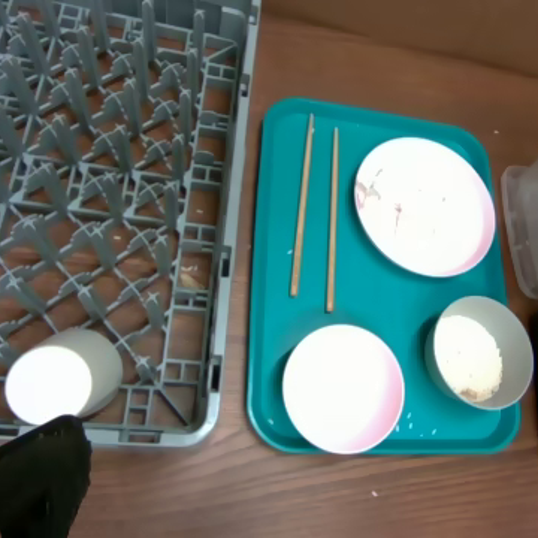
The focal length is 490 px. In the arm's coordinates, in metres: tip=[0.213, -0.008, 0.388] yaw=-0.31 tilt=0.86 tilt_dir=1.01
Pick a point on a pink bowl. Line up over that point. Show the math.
Pink bowl: at (342, 383)
Spot straight below the gripper: (202, 451)
Error right in the image ≈ 0.128 m
Error up in the image ≈ 0.065 m
Image right, in the arm's axes = (cos(yaw), sin(yaw)) = (cos(-0.31), sin(-0.31)) = (0.952, -0.305)
Image up, in the arm's axes = (-sin(yaw), cos(yaw)) = (0.305, 0.952)
Move = error right × image right + error up × image up = 0.128 × (0.952, -0.305) + 0.065 × (0.305, 0.952) = (0.142, 0.023) m
Target = tip + move = (0.213, -0.008) + (0.142, 0.023) = (0.355, 0.015) m
Length of the move = √(0.142² + 0.023²) = 0.144 m
Already lined up (within 0.02 m)? 0.144 ≥ 0.02, so no
